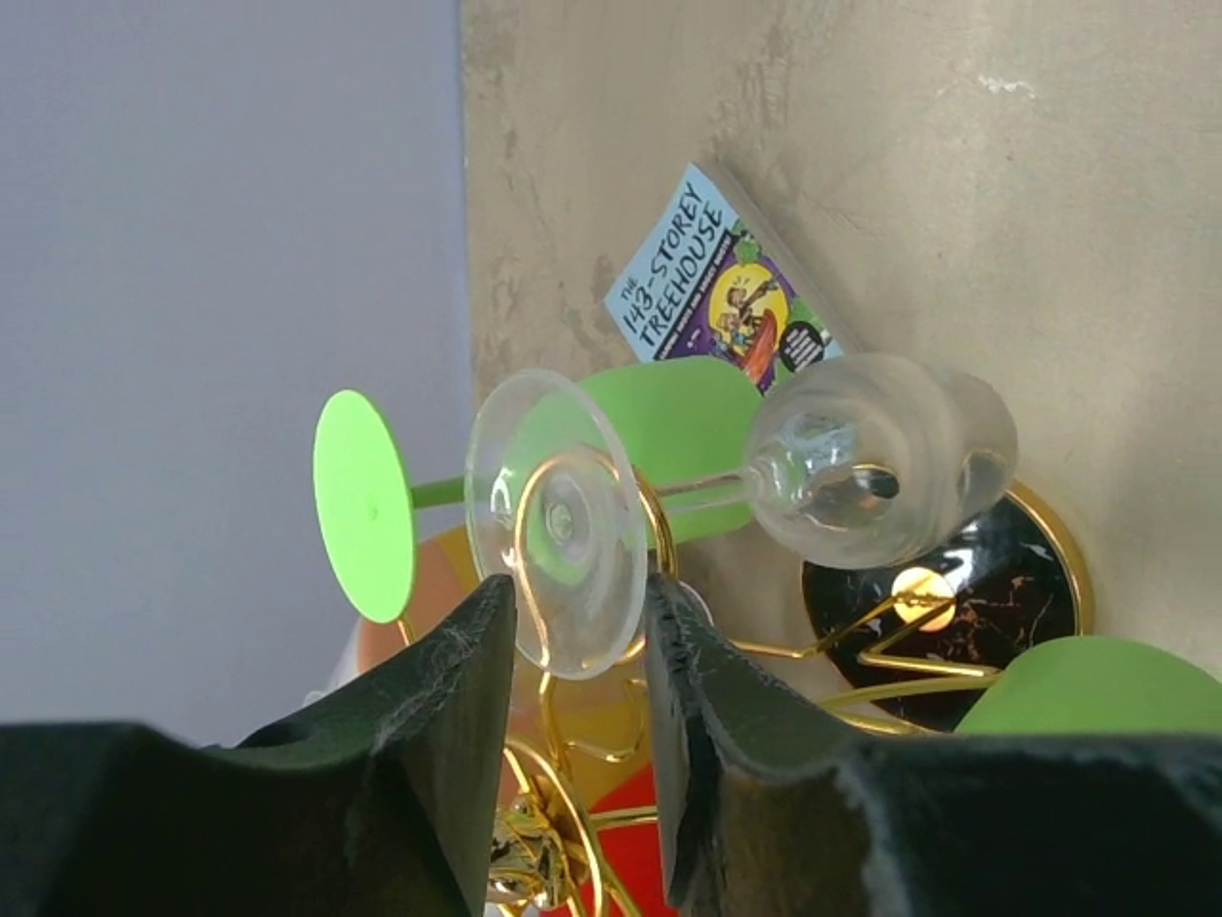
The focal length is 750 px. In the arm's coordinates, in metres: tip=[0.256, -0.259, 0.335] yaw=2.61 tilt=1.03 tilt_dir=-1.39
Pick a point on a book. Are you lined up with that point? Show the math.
Book: at (711, 285)
Spot straight below the gripper: (828, 524)
Offset right in the image ~ -0.206 m
Offset up in the image ~ 0.097 m
Image right, in the arm's axes = (cos(yaw), sin(yaw)) = (cos(2.61), sin(2.61)) = (-0.862, 0.507)
Image up, in the arm's axes = (-sin(yaw), cos(yaw)) = (-0.507, -0.862)
Move = offset right * image right + offset up * image up = -0.206 * (-0.862, 0.507) + 0.097 * (-0.507, -0.862) = (0.128, -0.188) m
New position = tip + move = (0.256, -0.259) + (0.128, -0.188) = (0.384, -0.447) m
Distance to move = sqrt(0.128**2 + (-0.188)**2) = 0.227 m
Lined up (within 0.02 m)? 0.227 >= 0.02, so no
